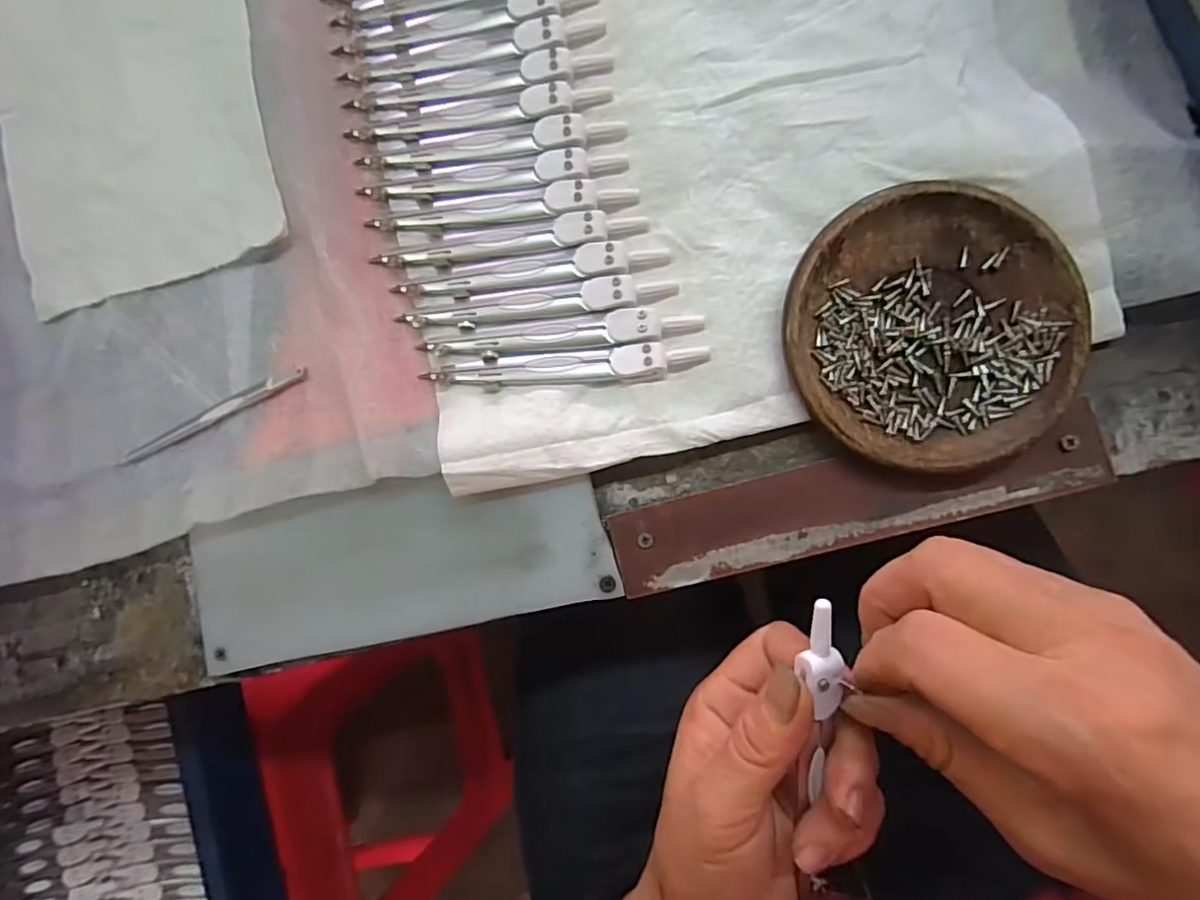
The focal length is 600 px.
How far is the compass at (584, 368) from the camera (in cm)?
26.5
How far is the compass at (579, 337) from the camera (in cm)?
26.7
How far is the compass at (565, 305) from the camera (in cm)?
27.2
